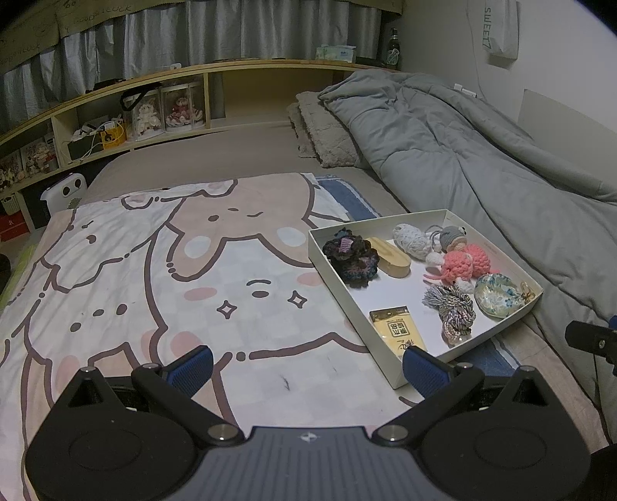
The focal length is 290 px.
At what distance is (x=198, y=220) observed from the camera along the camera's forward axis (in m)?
0.54

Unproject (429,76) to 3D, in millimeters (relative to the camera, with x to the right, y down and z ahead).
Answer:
(459, -783, 816)

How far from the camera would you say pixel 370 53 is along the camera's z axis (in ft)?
3.85

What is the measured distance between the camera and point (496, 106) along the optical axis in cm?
79.1

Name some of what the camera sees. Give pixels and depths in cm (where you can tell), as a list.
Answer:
- dark crocheted flower (351, 259): 40.7 cm
- floral pouch (499, 295): 37.6 cm
- cartoon-print blanket (154, 278): 41.6 cm
- wooden oval block (390, 257): 44.5 cm
- shallow white box (349, 287)
- white yarn ball (410, 238): 47.0 cm

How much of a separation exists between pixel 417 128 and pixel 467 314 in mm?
619

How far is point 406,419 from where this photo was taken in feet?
0.21

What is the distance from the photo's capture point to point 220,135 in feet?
3.23

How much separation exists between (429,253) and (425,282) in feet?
0.18

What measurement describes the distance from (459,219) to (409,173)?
193 millimetres

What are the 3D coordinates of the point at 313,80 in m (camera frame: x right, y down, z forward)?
(0.026, -1.008, 1.183)

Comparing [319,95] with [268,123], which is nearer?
[319,95]

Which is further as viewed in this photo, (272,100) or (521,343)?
(272,100)

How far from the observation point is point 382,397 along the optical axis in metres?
0.30

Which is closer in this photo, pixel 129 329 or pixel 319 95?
pixel 129 329

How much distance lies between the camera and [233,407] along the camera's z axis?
27.8 cm

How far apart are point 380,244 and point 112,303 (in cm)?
44.4

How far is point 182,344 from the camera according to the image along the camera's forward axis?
333 mm
